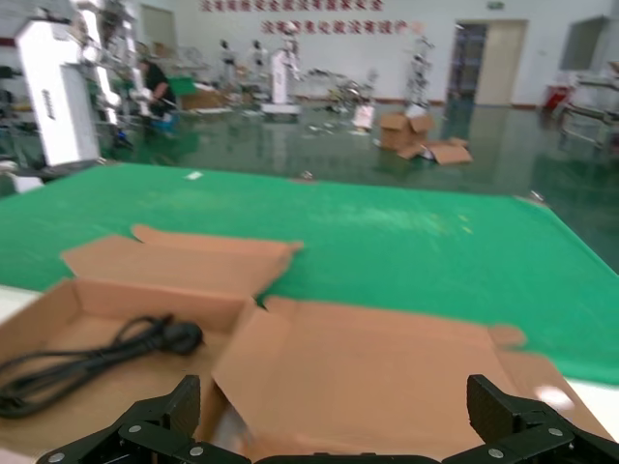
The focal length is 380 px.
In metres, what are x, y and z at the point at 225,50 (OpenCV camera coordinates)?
(-1.372, -2.937, 6.037)

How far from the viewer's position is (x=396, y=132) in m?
3.601

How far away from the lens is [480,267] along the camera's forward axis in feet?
1.918

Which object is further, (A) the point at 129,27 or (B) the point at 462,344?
(A) the point at 129,27

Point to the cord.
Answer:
(97,358)

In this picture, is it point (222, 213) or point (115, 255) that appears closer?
point (115, 255)

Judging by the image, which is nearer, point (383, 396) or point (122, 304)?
point (383, 396)

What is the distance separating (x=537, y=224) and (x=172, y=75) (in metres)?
6.636

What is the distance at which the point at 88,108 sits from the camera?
2.604 m

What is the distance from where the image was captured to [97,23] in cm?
216.0

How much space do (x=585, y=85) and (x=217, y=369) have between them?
5.211 m

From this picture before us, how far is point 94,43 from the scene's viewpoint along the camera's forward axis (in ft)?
7.198

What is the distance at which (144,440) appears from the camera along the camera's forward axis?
0.098 m

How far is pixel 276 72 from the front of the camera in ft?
18.169

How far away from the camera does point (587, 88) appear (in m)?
4.343

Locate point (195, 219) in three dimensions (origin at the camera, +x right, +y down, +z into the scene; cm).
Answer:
(-22.6, -2.7, 74.2)

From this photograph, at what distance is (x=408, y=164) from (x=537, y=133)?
2.187 metres

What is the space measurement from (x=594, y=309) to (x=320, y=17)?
240.94 inches
